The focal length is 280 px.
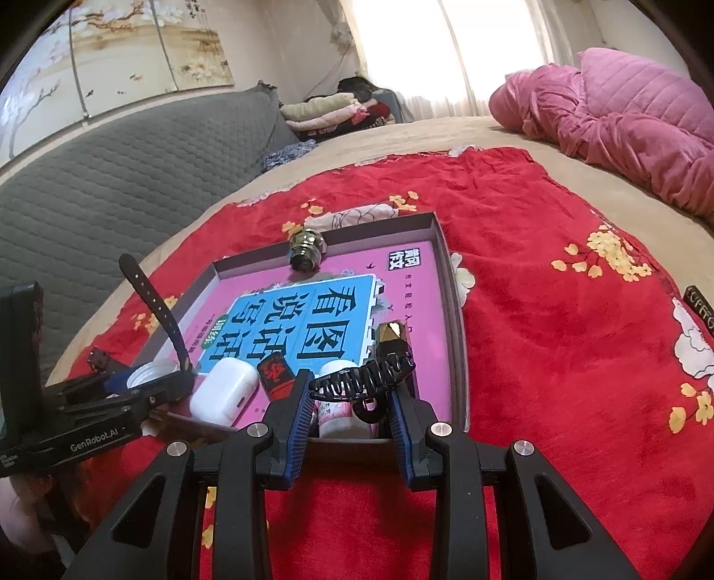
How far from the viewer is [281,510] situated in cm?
12.5

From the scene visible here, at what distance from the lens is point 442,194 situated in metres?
0.390

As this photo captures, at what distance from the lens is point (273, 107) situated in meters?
1.452

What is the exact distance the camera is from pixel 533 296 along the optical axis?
0.597ft

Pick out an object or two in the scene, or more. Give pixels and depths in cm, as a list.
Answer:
- black hair clip (364, 379): 10.7 cm

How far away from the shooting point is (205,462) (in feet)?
0.207

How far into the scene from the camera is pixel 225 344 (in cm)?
24.9

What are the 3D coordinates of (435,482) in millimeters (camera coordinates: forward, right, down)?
(63, 23, 49)

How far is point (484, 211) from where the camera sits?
1.002ft

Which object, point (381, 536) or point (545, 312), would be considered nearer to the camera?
point (381, 536)

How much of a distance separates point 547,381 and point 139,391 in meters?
0.261

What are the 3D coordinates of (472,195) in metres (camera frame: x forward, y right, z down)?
(0.354, 0.177, -0.163)

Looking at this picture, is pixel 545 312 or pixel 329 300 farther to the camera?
pixel 329 300

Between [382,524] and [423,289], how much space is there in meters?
0.176

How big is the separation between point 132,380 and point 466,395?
243 millimetres

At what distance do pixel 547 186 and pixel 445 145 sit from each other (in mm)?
468

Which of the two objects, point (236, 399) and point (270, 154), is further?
point (270, 154)

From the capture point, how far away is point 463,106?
1959 millimetres
